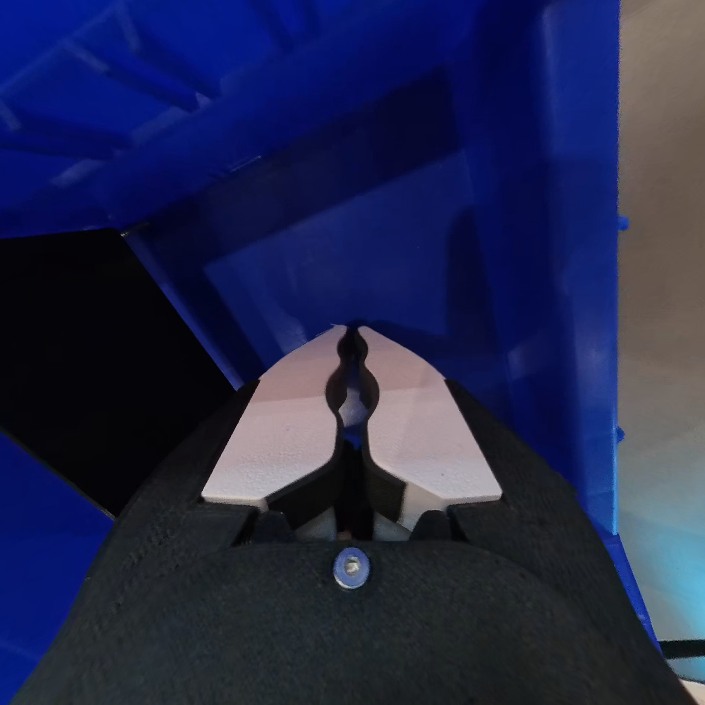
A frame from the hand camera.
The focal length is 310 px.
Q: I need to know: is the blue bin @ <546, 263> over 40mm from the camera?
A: yep
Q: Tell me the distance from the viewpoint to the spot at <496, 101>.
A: 8.1cm
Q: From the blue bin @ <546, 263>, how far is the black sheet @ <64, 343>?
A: 13.7cm
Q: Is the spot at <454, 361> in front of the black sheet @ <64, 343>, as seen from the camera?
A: nope
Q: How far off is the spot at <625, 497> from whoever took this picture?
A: 19.4cm
